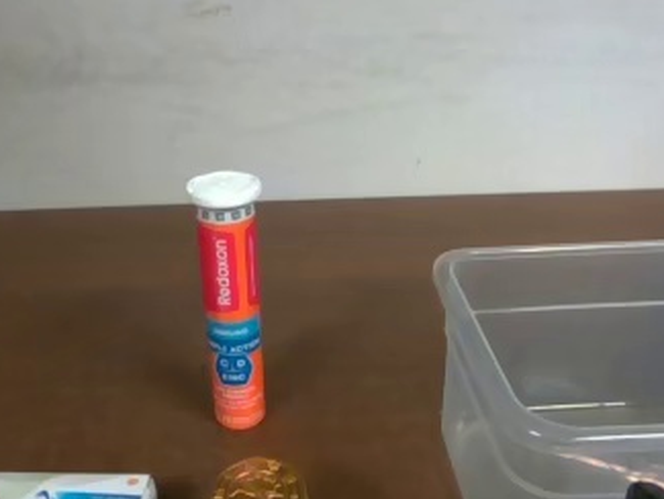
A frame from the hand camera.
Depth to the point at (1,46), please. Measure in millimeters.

546 mm

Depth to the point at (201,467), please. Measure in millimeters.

324 mm

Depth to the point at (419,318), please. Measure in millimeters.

451 mm

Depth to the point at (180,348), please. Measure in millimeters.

415 mm

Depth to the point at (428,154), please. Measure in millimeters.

624 mm

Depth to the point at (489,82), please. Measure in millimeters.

600 mm

